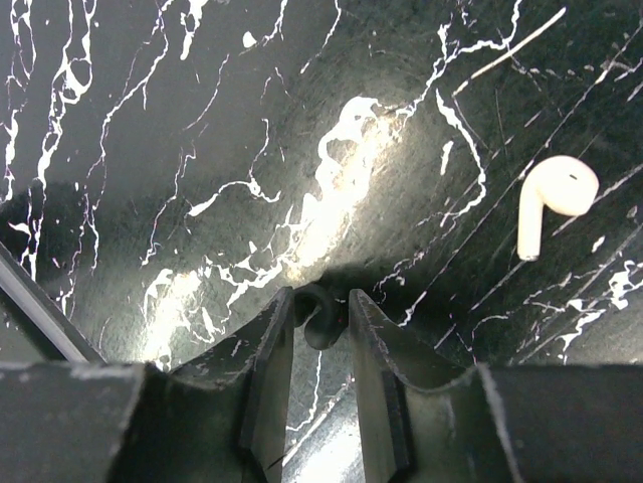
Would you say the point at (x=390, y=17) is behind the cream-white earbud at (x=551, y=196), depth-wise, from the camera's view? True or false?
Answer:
True
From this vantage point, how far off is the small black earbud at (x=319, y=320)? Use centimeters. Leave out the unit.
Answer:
15.3
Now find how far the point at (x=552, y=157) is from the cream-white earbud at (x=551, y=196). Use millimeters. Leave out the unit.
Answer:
11
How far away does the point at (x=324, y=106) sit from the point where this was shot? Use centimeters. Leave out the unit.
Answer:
14.6
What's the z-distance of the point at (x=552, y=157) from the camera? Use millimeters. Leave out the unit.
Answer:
109
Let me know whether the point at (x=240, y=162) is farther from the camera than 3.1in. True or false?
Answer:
True
